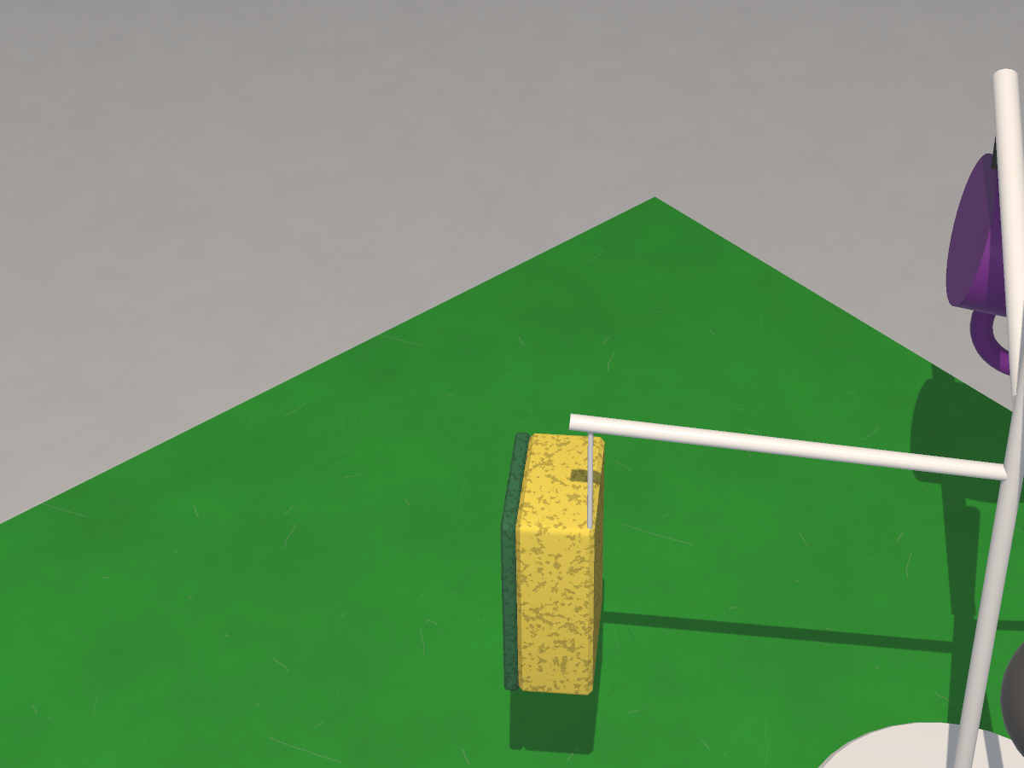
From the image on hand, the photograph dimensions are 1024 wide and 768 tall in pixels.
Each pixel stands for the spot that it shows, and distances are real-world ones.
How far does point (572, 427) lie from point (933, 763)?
0.281 m

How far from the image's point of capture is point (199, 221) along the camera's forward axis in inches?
105.38

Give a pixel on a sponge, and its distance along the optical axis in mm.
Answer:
(551, 564), 852 mm

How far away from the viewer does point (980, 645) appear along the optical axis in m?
0.859

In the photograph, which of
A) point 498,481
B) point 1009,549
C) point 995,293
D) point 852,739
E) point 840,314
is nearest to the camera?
point 1009,549

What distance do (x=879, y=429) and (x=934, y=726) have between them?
0.234 m

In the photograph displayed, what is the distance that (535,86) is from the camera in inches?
115.18

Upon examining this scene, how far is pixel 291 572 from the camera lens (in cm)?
109.3

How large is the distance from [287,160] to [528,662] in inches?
77.44

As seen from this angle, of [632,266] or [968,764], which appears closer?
[968,764]

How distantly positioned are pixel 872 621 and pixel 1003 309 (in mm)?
225

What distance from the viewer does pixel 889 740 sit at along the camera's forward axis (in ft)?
3.209

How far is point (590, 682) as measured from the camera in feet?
2.930

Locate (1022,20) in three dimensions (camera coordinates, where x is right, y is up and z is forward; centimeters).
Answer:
(73.6, 52.3, 305.0)

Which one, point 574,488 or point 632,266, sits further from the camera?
point 632,266

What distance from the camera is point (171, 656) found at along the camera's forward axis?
1.047 metres

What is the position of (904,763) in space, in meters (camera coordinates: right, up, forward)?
(0.180, -0.173, 0.967)

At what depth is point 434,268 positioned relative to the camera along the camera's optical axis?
258.8 centimetres
